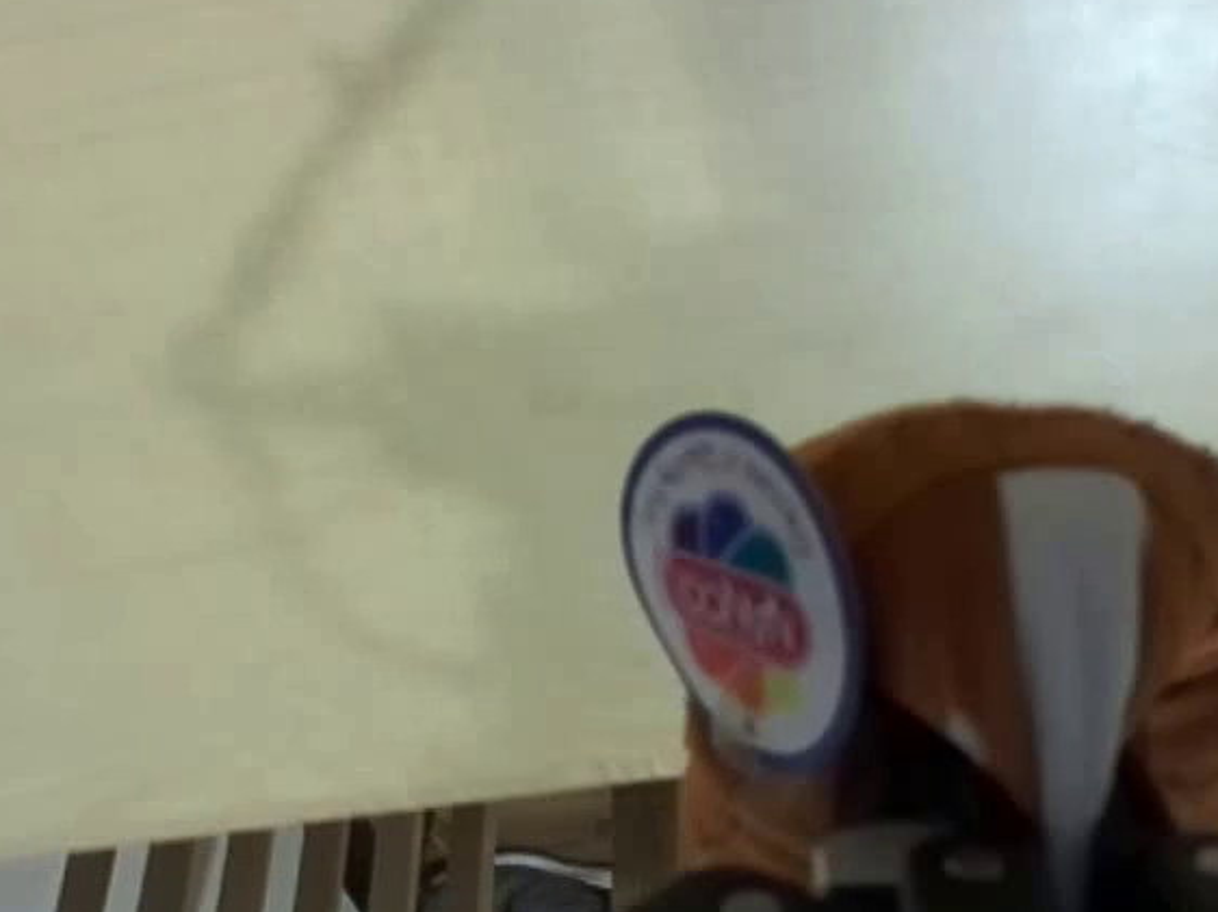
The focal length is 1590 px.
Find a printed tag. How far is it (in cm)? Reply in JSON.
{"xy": [733, 555], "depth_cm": 15.1}
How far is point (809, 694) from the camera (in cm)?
14.8
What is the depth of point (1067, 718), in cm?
13.8
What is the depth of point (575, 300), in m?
0.447
